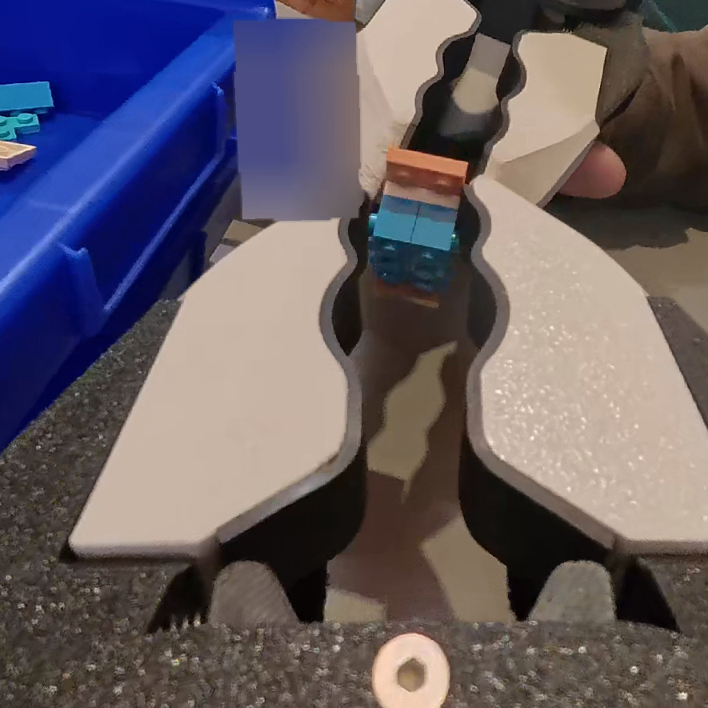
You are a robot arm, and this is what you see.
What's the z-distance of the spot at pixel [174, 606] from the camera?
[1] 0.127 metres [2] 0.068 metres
[2]
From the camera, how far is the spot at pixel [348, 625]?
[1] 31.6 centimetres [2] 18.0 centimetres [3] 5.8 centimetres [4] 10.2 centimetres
[3]
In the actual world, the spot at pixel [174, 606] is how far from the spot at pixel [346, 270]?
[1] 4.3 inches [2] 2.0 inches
[2]
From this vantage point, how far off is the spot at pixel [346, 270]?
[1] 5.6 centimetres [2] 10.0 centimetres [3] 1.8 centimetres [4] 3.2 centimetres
[2]
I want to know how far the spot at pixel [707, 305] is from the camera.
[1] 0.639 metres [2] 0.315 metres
[2]
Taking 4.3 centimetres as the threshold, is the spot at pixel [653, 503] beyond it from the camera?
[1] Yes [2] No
[1]
